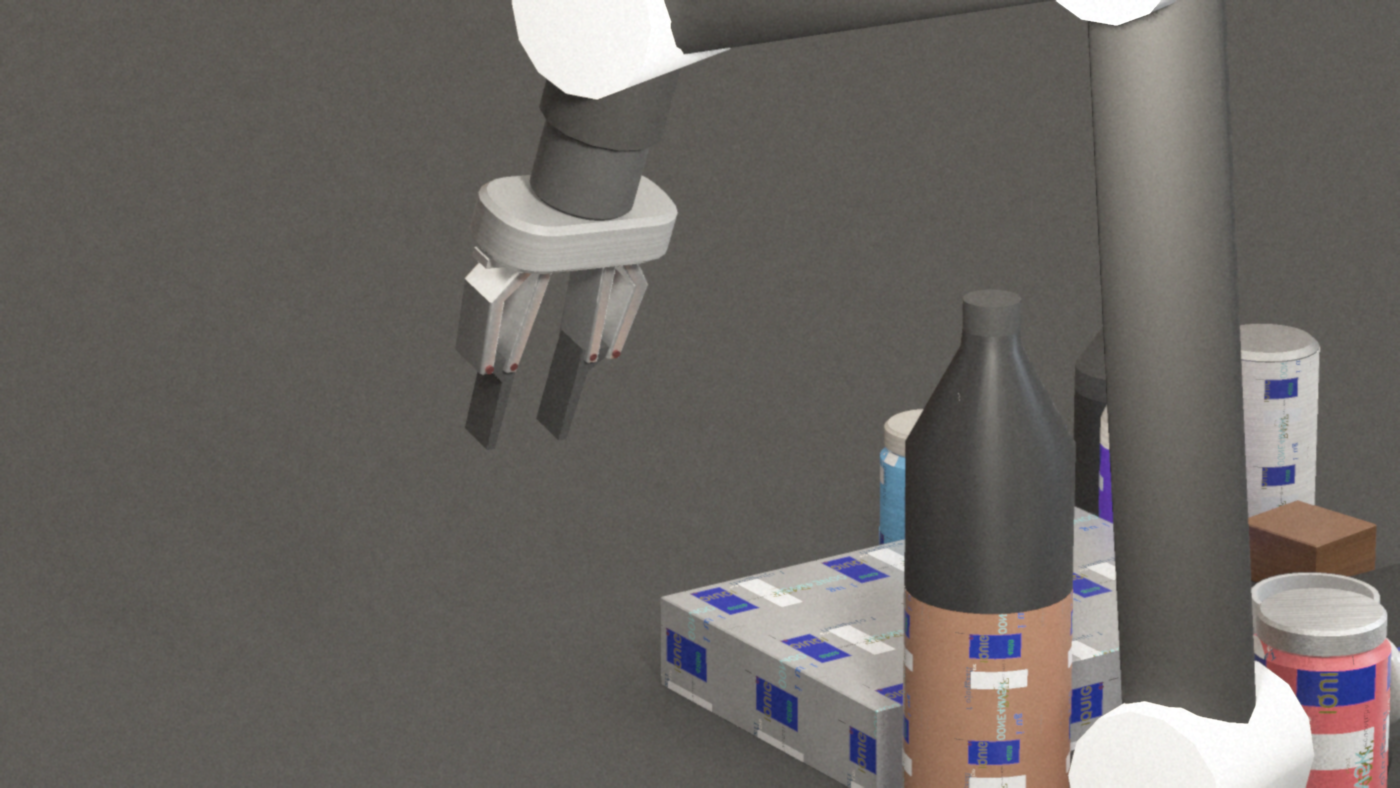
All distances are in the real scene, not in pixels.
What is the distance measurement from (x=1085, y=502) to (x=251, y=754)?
0.60 meters

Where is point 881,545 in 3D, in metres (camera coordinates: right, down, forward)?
(0.106, 0.088, 3.245)

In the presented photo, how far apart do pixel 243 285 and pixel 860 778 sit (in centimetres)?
102.3

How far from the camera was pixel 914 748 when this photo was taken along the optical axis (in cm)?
289.9

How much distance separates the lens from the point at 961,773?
2882 mm

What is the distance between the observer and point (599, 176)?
9.124ft

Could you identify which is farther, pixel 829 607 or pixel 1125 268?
pixel 829 607

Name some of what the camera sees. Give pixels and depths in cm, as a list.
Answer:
- bottle (988, 568): 284.3 cm
- jar (1333, 678): 285.3 cm

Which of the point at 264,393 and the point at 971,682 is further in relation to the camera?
the point at 264,393

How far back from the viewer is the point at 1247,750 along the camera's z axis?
8.717 feet

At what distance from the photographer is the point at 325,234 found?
4.04 metres

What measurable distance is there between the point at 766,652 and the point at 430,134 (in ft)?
4.19

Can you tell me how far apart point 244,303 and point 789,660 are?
91.2 centimetres

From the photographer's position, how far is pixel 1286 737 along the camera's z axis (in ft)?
8.81

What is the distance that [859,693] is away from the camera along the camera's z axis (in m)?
3.02

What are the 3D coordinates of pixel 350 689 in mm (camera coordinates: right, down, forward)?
(-200, 169, 3179)

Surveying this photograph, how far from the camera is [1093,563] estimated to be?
321.5 centimetres

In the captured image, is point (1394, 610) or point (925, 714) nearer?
point (925, 714)
